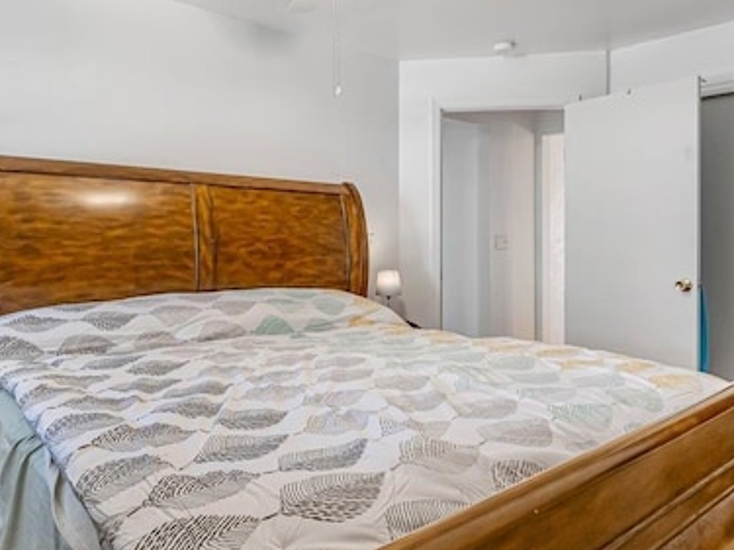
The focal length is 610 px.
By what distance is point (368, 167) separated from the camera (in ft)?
12.7

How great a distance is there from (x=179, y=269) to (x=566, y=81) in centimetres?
268

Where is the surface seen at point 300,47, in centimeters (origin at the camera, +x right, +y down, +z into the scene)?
(-39, -133, 347)

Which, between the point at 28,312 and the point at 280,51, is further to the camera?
the point at 280,51

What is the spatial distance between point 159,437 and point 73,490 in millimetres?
206

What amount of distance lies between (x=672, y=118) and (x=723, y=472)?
2.30 meters

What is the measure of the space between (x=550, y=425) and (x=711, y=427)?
1.48 ft

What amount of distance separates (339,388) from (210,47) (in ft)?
7.13

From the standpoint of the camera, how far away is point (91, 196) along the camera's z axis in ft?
8.47

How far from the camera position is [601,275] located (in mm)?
3722

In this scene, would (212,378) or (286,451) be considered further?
(212,378)

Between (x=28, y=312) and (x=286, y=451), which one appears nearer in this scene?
(x=286, y=451)

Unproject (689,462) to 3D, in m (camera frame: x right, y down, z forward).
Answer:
(0.74, 0.43, 1.47)

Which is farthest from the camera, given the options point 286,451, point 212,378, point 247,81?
point 247,81

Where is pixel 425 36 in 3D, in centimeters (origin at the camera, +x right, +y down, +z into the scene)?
(34, -141, 352)

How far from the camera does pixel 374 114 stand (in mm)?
3874

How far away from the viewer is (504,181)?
16.4 feet

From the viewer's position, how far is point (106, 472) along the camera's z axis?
43.5 inches

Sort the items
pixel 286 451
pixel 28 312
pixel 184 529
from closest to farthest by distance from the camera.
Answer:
1. pixel 184 529
2. pixel 286 451
3. pixel 28 312

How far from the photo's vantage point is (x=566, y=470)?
103cm

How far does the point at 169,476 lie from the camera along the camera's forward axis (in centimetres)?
110

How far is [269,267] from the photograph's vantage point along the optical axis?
3.12 m

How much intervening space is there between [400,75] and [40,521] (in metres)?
3.42
